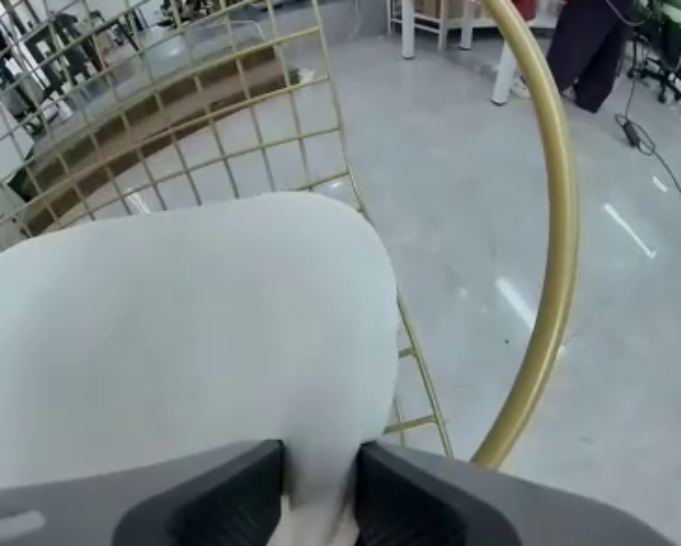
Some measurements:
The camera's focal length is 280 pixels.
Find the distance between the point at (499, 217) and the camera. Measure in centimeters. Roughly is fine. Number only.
80
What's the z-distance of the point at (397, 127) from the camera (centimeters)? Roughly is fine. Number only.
109
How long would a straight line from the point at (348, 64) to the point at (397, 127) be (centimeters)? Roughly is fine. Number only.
82
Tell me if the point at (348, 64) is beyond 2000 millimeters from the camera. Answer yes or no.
No.
